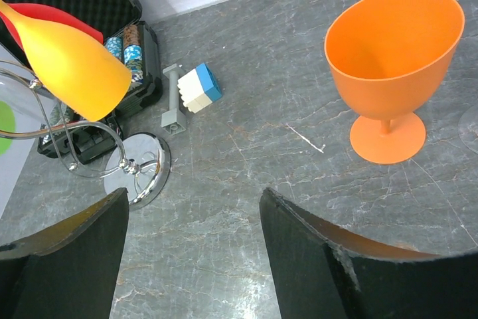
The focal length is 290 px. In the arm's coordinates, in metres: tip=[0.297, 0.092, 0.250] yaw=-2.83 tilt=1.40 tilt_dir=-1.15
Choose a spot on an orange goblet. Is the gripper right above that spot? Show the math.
Orange goblet: at (392, 38)
Where the gripper would land: (300, 257)
Offset right in the image ≈ 0.132 m
Offset up in the image ≈ 0.155 m
Image right, in the arm's axes = (cos(yaw), sin(yaw)) = (cos(-2.83), sin(-2.83)) = (-0.952, -0.307)
Image up, in the arm's axes = (-sin(yaw), cos(yaw)) = (0.307, -0.952)
Move = offset right × image right + offset up × image up = 0.132 × (-0.952, -0.307) + 0.155 × (0.307, -0.952) = (-0.078, -0.188) m
New position = tip + move = (0.297, 0.092) + (-0.078, -0.188) = (0.219, -0.096) m
Length of the move = √((-0.078)² + (-0.188)²) = 0.204 m
Lined up (within 0.02 m)? 0.204 ≥ 0.02, so no
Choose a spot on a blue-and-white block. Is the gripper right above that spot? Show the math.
Blue-and-white block: at (199, 89)
Where the gripper would land: (300, 257)
Offset right in the image ≈ -0.114 m
Offset up in the image ≈ 0.273 m
Image right, in the arm's axes = (cos(yaw), sin(yaw)) = (cos(-2.83), sin(-2.83)) = (-0.952, -0.307)
Image up, in the arm's axes = (-sin(yaw), cos(yaw)) = (0.307, -0.952)
Move = offset right × image right + offset up × image up = -0.114 × (-0.952, -0.307) + 0.273 × (0.307, -0.952) = (0.192, -0.225) m
New position = tip + move = (0.297, 0.092) + (0.192, -0.225) = (0.489, -0.133) m
Length of the move = √(0.192² + (-0.225)²) = 0.296 m
Lined up (within 0.02 m)? 0.296 ≥ 0.02, so no
